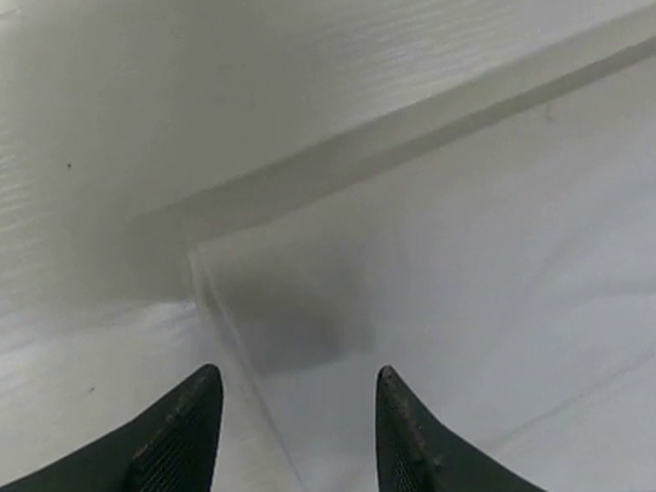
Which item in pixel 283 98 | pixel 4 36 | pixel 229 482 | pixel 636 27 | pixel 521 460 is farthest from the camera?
pixel 521 460

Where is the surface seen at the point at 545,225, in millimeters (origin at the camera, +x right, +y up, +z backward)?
(62, 6, -191)

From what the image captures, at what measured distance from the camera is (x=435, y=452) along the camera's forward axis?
0.09 m

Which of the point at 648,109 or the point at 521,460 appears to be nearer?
the point at 648,109

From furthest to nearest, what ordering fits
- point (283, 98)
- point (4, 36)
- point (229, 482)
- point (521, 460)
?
point (521, 460) → point (229, 482) → point (283, 98) → point (4, 36)

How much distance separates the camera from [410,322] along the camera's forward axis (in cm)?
19.1

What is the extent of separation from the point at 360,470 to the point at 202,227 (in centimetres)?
10.0

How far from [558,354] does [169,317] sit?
12.6cm

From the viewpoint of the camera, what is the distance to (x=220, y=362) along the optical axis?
176 mm

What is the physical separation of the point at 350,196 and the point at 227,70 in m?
0.04

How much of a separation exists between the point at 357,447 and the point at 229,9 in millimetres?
132

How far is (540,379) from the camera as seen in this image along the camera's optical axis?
0.22 meters

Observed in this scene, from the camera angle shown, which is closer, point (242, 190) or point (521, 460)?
point (242, 190)

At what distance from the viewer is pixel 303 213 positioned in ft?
0.54

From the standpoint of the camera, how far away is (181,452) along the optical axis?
102 mm

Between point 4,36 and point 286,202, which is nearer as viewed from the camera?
point 4,36

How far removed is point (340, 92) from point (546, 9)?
0.179 feet

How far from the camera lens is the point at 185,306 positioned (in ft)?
0.55

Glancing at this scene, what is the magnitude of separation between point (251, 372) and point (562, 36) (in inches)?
4.63

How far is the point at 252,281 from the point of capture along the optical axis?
0.17m

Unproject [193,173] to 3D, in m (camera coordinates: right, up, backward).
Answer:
(-0.031, 0.016, -0.153)

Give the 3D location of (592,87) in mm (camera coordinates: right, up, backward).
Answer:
(68, 41, -175)

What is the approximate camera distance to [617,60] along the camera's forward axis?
17.4 cm
